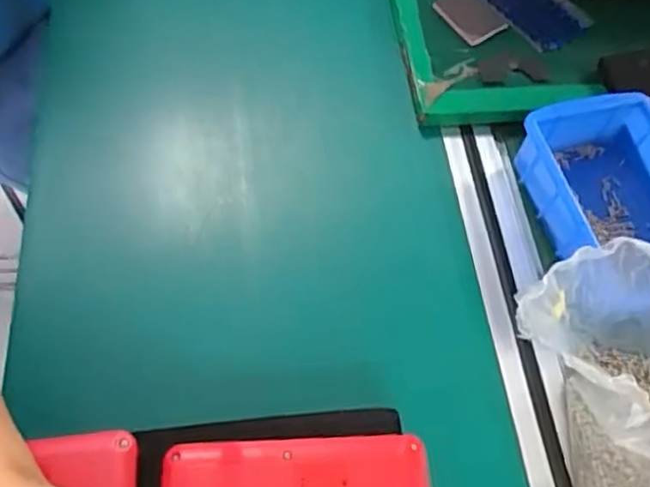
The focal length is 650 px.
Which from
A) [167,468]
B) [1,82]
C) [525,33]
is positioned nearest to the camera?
[167,468]

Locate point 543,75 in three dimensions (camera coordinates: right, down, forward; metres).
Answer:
(0.171, -0.132, 0.501)

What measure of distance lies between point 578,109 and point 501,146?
0.227 feet

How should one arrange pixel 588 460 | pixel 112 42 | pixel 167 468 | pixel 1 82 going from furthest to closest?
pixel 112 42 → pixel 1 82 → pixel 588 460 → pixel 167 468

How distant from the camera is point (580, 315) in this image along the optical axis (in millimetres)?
394

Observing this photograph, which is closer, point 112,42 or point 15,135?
point 15,135

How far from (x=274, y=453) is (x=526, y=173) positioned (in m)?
0.276

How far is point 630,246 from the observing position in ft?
1.129

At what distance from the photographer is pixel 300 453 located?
31.0 cm

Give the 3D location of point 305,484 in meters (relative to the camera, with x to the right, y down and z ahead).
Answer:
(-0.009, 0.107, 0.302)

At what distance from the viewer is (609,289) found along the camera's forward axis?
0.373 metres

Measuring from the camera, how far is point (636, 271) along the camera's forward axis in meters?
0.357

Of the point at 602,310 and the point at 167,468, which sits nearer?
the point at 167,468

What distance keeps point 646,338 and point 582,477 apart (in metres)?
0.091

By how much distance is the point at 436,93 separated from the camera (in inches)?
19.06

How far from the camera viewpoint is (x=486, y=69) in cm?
49.7

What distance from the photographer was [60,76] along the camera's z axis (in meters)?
0.792

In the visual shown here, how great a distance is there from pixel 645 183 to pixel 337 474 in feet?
1.107

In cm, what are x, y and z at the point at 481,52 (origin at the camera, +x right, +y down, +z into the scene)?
(12.3, -15.1, 50.5)

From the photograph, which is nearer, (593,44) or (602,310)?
(602,310)

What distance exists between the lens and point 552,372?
1.363 ft

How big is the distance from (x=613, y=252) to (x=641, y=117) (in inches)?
6.26

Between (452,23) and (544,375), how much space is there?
10.88 inches
